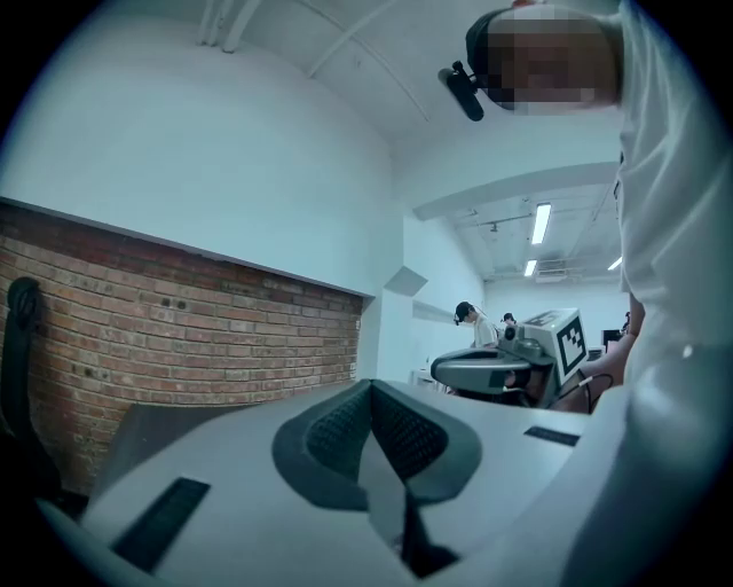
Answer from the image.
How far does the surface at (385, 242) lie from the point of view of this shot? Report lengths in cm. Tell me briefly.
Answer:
The surface at (385, 242) sits 119.9 cm from the camera.
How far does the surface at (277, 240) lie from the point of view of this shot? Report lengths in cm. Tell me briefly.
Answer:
The surface at (277, 240) sits 72.5 cm from the camera.
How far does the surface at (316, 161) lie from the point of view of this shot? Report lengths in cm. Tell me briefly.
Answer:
The surface at (316, 161) sits 88.2 cm from the camera.
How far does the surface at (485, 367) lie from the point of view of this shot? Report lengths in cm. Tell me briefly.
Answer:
The surface at (485, 367) sits 15.4 cm from the camera.
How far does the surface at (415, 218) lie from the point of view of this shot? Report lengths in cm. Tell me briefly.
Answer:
The surface at (415, 218) sits 127.7 cm from the camera.
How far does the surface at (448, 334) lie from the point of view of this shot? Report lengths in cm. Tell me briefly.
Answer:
The surface at (448, 334) sits 254.5 cm from the camera.
